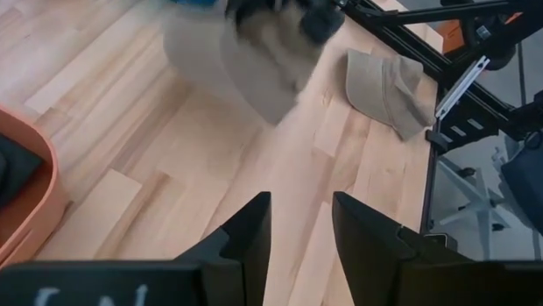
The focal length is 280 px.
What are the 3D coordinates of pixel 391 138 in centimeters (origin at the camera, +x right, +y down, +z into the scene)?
(23.4, -2.9, 55.0)

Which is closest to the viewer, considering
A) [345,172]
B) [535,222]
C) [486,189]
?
[345,172]

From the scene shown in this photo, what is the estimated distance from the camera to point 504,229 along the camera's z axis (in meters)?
1.893

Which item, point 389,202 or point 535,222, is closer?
point 389,202

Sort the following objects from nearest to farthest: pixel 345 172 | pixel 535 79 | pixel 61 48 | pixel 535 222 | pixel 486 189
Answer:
pixel 61 48
pixel 345 172
pixel 535 222
pixel 486 189
pixel 535 79

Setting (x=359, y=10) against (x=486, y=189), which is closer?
(x=359, y=10)

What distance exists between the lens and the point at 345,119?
1.706 feet

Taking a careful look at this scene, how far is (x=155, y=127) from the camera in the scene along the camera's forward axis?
381 millimetres

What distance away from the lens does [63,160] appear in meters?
0.327

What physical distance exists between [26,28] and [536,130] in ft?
3.391

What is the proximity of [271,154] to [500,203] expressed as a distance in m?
1.863

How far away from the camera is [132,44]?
413 mm

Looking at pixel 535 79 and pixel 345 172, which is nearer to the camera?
pixel 345 172

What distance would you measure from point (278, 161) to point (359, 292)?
356mm

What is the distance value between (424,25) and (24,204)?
35.37 inches

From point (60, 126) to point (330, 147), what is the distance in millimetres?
380

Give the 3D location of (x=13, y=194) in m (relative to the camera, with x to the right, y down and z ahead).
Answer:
(-0.238, 0.038, 0.264)

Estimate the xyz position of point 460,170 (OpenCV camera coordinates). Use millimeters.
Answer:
(1275, 118, 1871)

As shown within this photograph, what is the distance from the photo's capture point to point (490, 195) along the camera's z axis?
1675mm

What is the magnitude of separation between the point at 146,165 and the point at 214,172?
0.085 metres

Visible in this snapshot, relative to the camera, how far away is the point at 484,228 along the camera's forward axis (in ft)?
5.655

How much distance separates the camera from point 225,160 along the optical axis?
0.403m

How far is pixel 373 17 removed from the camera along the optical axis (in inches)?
24.86
